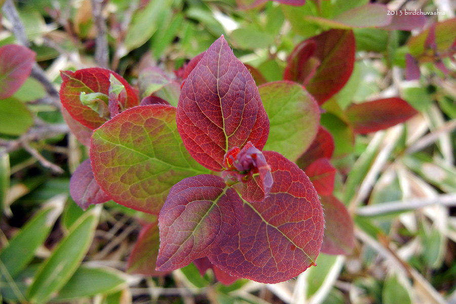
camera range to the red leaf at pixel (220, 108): 0.12 m.
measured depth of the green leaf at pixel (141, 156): 0.13 m.
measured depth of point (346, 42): 0.18 m.
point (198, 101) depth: 0.12 m.
